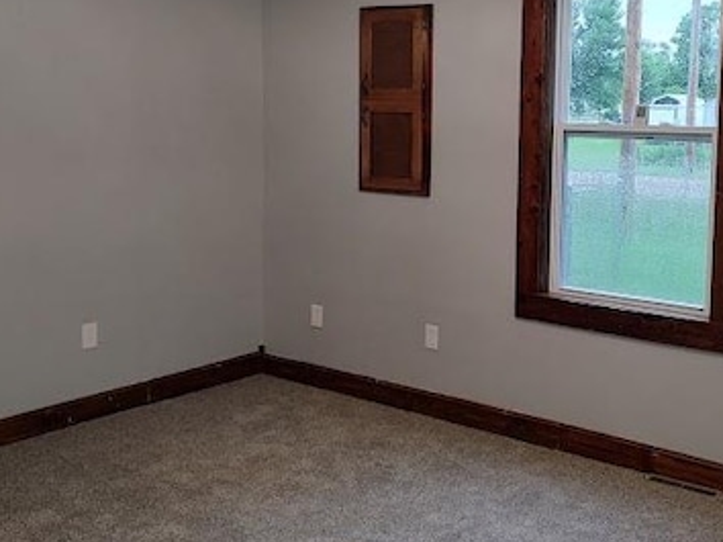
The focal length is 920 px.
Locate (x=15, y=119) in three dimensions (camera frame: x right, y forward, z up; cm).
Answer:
(-144, 403, 64)

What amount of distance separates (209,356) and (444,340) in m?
1.31

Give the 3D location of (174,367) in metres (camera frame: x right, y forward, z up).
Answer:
(-0.92, 4.80, -0.47)

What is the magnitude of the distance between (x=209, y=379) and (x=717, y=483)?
2600mm

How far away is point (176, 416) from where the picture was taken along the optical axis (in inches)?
177

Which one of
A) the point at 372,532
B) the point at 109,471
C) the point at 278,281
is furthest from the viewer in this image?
the point at 278,281

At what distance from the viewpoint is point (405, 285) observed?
14.8 ft

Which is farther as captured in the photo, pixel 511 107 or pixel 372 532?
pixel 511 107

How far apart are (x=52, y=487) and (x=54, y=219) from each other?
1.18m

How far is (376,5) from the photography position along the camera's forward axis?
14.5ft

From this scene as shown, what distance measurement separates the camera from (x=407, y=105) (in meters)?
4.37

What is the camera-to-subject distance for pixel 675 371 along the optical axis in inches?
143

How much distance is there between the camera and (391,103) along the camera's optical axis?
4.43 meters

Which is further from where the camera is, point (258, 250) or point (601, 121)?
point (258, 250)

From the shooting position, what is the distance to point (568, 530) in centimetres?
325

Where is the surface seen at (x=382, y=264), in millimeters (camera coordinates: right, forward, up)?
(111, 4599, 33)

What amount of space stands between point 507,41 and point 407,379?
5.59 feet

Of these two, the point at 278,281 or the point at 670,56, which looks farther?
the point at 278,281

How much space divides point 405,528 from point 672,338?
1296 mm

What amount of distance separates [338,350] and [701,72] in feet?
7.67

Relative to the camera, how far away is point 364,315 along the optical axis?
4.72m

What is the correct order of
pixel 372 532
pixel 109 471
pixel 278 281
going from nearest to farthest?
1. pixel 372 532
2. pixel 109 471
3. pixel 278 281

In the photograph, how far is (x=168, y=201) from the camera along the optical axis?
4668 mm
